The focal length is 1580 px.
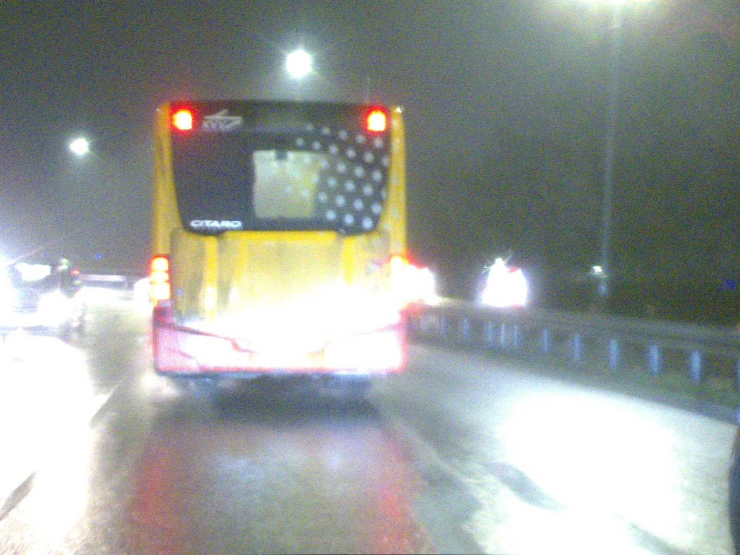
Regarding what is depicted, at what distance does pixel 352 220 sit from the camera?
1500 cm

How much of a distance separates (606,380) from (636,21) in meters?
12.6

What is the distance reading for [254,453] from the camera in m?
15.0

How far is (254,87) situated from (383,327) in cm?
256

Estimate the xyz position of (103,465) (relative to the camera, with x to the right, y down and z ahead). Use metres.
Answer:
(-1.91, 1.33, 11.34)

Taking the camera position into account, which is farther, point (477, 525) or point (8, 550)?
point (477, 525)

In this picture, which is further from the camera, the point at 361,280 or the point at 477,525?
the point at 361,280

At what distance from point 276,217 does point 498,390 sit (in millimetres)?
11279

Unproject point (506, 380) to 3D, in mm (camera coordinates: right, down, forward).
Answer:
(2192, 1649, 25540)

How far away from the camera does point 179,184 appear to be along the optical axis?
1488 centimetres

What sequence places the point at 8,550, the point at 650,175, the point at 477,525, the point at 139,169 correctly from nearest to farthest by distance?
the point at 8,550 → the point at 477,525 → the point at 139,169 → the point at 650,175

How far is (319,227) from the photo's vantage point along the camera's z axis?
49.2ft

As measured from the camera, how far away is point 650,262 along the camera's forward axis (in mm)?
42502

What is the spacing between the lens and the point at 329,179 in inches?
590

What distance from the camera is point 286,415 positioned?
15.0m

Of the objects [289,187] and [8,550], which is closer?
[8,550]

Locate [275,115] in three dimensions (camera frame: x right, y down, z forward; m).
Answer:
(-0.89, -1.53, 15.00)

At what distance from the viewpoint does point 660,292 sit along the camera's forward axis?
1617 inches

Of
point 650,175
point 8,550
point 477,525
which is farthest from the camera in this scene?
point 650,175

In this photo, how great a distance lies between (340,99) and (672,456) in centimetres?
469

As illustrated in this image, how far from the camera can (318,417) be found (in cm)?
1489

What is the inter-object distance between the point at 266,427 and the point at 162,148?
2.79 m

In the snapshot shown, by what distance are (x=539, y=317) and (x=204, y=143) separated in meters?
11.5
